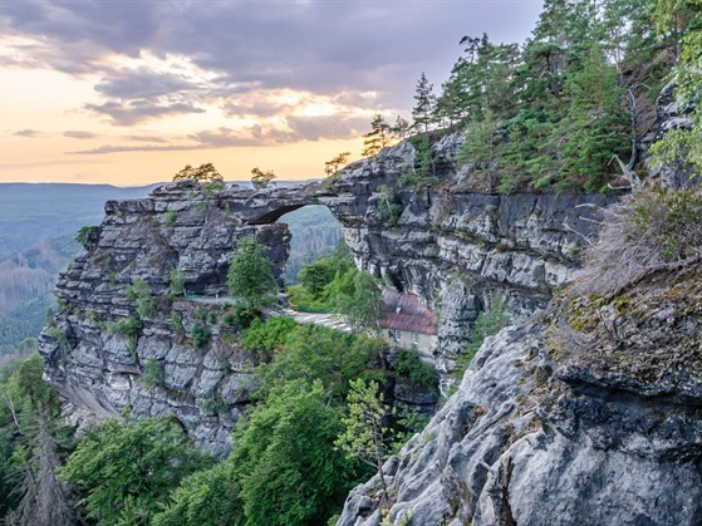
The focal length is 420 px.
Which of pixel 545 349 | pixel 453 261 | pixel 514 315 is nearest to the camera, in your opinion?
pixel 545 349

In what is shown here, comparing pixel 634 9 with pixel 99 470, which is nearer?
pixel 99 470

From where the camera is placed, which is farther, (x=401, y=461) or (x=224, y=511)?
(x=224, y=511)

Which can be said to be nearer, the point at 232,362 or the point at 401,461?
the point at 401,461

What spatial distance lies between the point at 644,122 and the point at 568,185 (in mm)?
4013

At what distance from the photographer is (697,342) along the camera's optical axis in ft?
15.4

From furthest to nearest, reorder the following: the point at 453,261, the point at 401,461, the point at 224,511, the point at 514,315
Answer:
the point at 453,261 > the point at 514,315 > the point at 224,511 > the point at 401,461

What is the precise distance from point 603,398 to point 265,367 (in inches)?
960

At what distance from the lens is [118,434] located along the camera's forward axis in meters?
19.5

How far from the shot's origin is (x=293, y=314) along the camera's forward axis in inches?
1349

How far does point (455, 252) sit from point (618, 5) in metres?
16.8

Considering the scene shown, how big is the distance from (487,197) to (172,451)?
69.0 ft

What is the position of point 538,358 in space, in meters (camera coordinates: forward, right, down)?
(7.49, 3.33, 1.70)

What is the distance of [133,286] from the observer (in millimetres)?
36679

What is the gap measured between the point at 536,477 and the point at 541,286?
17.9 meters

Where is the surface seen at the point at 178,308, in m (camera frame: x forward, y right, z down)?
(35.85, -14.58, 3.84)

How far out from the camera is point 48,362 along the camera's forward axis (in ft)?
137

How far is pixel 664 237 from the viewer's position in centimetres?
592

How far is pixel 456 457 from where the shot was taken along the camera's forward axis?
6.71 metres

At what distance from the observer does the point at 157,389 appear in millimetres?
35479

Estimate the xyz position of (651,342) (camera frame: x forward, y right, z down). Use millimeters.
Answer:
(5042, 3597, 949)

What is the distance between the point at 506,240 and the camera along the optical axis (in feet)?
76.4

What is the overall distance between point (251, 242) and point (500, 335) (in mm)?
26112
